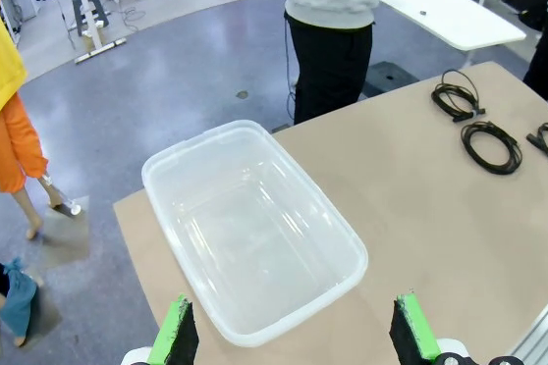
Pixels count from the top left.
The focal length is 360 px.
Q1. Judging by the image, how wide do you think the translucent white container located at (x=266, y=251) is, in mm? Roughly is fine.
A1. 214

